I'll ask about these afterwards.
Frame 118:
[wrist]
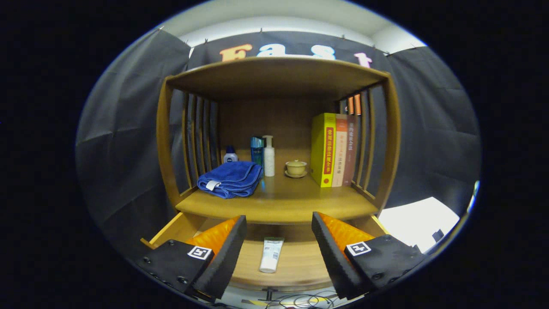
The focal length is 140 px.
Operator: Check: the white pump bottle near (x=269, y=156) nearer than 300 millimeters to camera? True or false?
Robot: False
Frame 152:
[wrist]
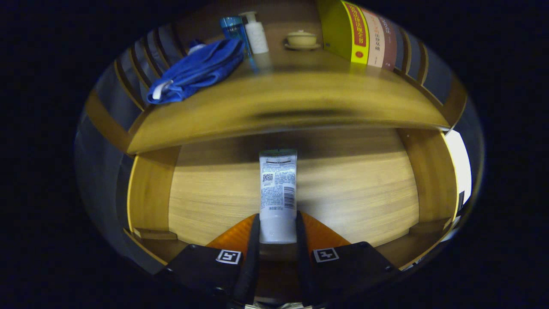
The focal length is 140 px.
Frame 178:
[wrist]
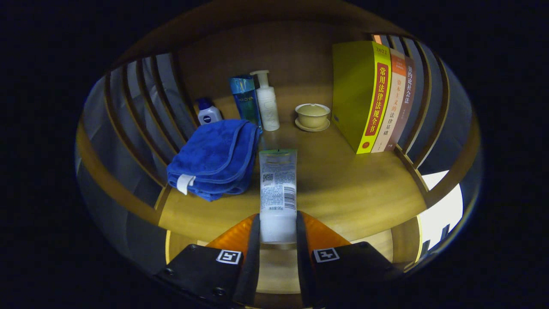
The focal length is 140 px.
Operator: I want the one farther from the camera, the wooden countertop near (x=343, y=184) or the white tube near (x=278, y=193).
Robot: The wooden countertop
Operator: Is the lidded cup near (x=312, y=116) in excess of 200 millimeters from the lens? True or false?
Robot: True
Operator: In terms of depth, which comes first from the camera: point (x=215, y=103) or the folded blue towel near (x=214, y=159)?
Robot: The folded blue towel near (x=214, y=159)
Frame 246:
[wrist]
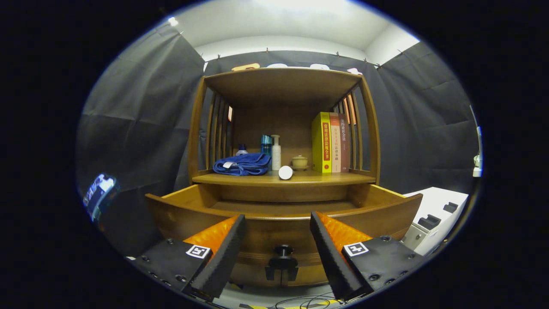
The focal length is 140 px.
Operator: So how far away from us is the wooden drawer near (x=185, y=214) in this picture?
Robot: Roughly 177 millimeters
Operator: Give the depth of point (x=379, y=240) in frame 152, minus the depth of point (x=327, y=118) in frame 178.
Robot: -247 millimeters
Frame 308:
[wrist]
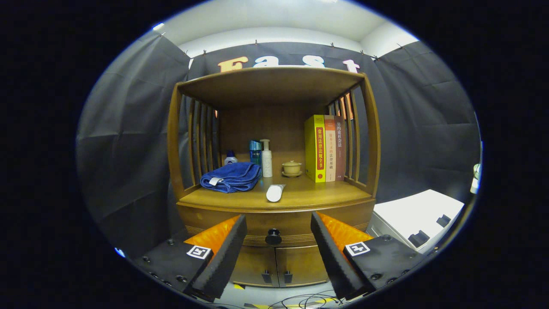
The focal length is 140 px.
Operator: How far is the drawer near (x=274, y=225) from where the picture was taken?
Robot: Roughly 299 millimeters
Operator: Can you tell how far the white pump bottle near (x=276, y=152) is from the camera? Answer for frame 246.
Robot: Roughly 668 millimeters
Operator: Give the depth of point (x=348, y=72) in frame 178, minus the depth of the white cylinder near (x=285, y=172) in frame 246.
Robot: -172 millimeters
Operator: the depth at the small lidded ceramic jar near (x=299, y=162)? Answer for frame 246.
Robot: Roughly 630 millimeters
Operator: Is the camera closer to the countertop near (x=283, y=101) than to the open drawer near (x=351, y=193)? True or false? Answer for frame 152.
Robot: True
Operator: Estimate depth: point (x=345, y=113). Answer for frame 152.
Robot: Roughly 112 millimeters
